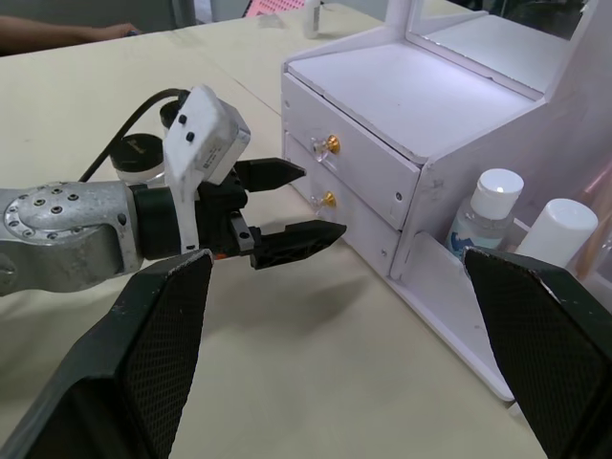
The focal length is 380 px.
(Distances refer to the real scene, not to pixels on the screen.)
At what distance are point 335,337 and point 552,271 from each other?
208 mm

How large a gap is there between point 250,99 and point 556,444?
510mm

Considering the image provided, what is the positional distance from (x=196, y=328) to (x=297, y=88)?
24.1 cm

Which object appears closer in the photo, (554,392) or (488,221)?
(554,392)

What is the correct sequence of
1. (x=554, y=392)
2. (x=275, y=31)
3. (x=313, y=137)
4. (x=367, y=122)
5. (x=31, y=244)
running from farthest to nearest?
(x=275, y=31), (x=313, y=137), (x=367, y=122), (x=31, y=244), (x=554, y=392)

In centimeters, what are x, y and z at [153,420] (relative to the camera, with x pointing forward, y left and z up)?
(6.5, 2.6, -3.3)

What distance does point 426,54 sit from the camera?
331mm

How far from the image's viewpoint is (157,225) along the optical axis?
23.0 centimetres

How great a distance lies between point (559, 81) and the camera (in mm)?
229

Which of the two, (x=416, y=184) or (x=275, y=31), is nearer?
(x=416, y=184)

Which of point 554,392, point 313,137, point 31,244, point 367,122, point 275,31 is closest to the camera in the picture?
point 554,392

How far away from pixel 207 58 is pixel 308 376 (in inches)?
21.63

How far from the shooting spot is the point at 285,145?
34.2 cm

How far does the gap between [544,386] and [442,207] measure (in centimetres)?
18.1

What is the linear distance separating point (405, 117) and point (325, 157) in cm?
7.0

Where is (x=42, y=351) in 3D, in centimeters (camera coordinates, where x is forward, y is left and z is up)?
(25.3, 17.7, -8.3)

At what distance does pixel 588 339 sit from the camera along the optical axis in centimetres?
6.0

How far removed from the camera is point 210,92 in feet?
0.679

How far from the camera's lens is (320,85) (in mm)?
271

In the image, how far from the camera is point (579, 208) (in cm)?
17.8

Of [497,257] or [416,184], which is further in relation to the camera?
[416,184]

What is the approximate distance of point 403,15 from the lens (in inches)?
13.35

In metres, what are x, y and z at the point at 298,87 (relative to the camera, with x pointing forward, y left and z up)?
(0.285, 0.003, 0.108)
